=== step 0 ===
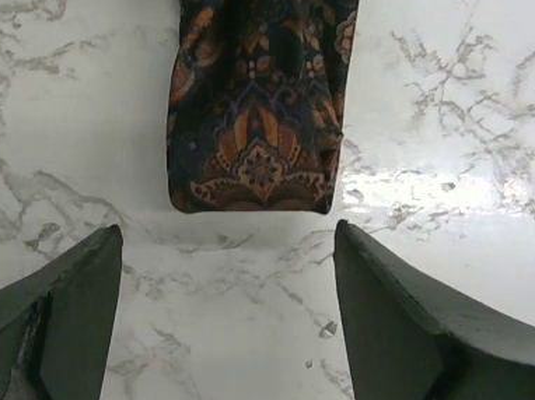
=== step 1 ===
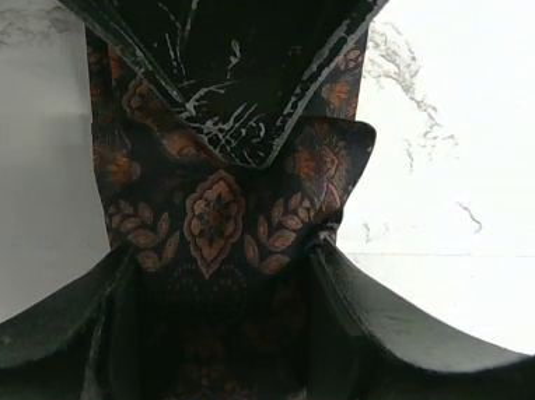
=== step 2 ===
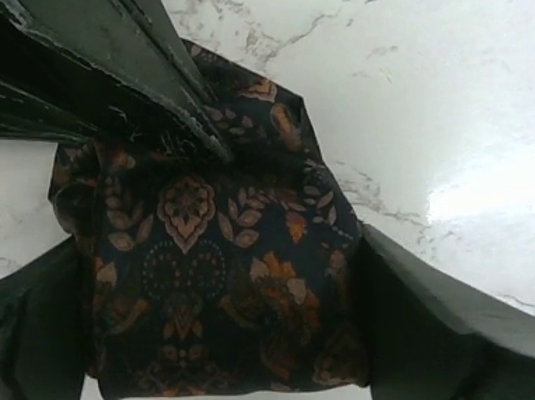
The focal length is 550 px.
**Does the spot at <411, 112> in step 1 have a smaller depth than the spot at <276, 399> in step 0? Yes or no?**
yes

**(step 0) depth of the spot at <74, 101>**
about 6.5 in

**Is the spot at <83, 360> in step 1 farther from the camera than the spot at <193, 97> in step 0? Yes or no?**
no

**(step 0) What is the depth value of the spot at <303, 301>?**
about 7.3 in

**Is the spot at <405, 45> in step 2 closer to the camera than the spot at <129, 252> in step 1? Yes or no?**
no

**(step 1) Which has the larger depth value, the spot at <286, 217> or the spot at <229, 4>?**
the spot at <286, 217>

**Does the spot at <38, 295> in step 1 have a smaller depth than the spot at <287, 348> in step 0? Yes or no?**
yes

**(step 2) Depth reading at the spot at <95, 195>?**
about 5.0 in

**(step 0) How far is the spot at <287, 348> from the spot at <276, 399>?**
about 0.8 in

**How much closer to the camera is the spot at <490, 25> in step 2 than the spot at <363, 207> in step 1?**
1.0 in

